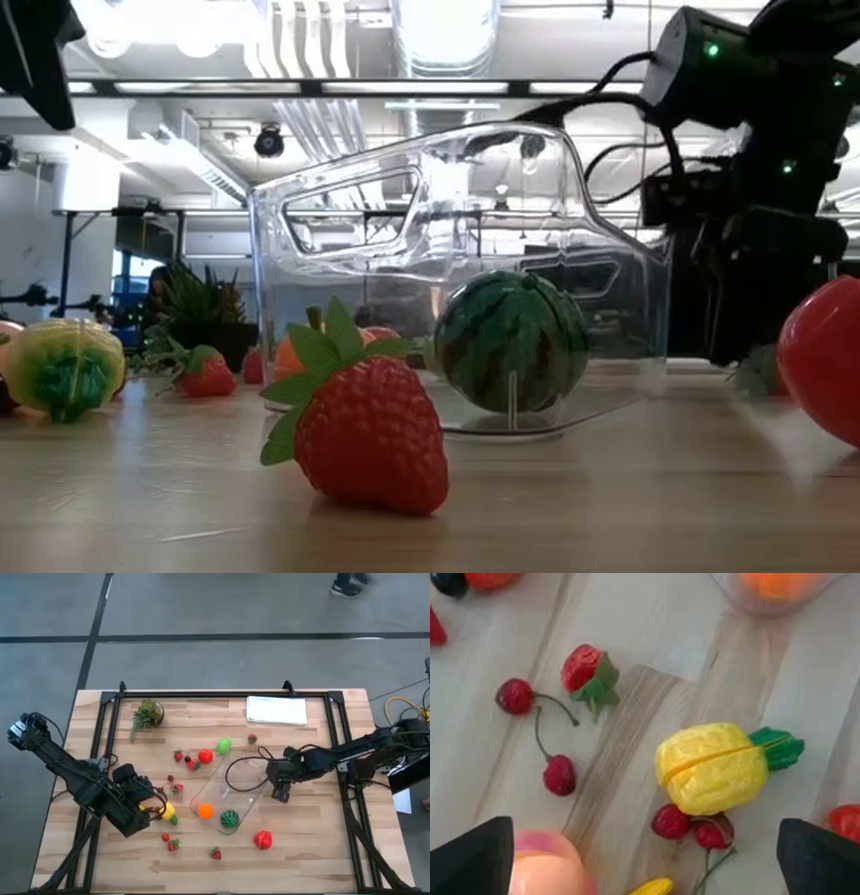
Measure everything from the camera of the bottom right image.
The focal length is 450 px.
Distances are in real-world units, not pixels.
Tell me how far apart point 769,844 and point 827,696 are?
0.305ft

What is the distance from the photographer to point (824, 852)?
89 mm

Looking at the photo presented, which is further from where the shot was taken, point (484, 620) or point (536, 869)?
point (484, 620)

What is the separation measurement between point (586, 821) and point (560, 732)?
0.057 metres

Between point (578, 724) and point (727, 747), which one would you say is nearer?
point (727, 747)

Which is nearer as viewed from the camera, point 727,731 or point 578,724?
point 727,731

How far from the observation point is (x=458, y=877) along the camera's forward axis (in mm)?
71

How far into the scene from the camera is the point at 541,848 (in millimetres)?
227

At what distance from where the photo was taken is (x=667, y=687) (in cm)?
27.7

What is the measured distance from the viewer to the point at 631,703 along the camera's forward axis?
0.907 feet

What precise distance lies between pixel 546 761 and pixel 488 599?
11.5 centimetres

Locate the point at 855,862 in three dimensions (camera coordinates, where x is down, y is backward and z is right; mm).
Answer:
(23, -82, 37)

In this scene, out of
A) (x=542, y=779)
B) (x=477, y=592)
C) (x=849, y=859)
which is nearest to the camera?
(x=849, y=859)

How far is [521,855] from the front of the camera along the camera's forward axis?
226mm

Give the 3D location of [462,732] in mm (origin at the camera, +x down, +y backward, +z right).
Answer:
(-1, -278, -117)

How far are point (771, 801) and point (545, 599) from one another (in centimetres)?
18.8

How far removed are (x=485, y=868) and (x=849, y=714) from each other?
242 millimetres

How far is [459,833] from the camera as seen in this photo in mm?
268

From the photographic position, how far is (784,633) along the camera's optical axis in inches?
11.00

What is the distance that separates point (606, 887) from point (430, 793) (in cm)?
12.6

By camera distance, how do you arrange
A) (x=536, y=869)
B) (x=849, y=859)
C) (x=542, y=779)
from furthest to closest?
(x=542, y=779)
(x=536, y=869)
(x=849, y=859)

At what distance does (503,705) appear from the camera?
26.3cm

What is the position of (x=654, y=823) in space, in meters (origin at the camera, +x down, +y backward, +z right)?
(0.052, -0.255, 0.005)
